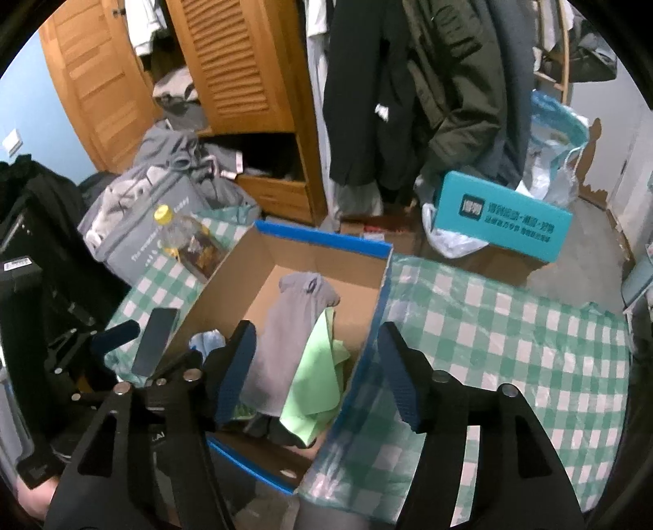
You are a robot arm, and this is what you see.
For this image, determine the depth of the grey garment seen at (x=286, y=338). Answer in a sentence.
Seen from the camera, the grey garment seen at (x=286, y=338) lies at a depth of 31.5 cm.
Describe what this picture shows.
Black grippers reach toward a box of fabric items on a cloth-covered surface in a cluttered room, with hanging jackets and a wooden cabinet behind.
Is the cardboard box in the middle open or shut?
The cardboard box is open at the top.
Give me the depth of the green cloth seen at (x=316, y=383). Answer in a sentence.
The distance between the camera and the green cloth seen at (x=316, y=383) comes out to 26.0 cm.
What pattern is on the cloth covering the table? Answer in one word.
Checkered
